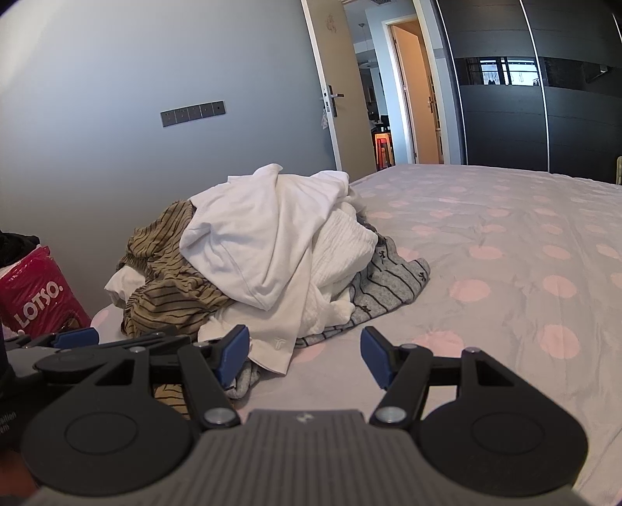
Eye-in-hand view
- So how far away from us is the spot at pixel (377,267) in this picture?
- Its depth is about 0.521 m.
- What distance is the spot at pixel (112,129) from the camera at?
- About 1.180 m from the camera.
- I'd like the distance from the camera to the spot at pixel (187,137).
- The spot at pixel (187,137) sits about 1.489 m away.
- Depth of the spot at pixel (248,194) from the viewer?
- Close to 0.475 m.
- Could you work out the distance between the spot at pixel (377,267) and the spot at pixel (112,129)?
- The distance is about 1.501 m.
